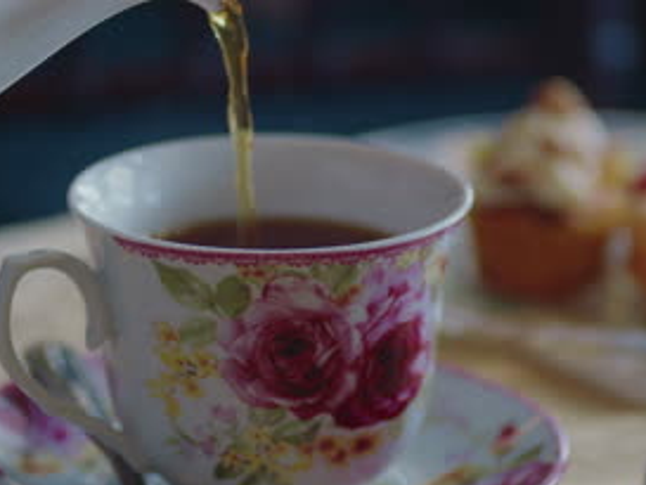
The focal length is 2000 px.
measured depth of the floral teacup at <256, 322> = 0.454 m
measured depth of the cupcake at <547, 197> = 0.691 m
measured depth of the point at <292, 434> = 0.465 m
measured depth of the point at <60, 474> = 0.493 m
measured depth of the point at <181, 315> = 0.456 m
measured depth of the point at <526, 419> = 0.514 m
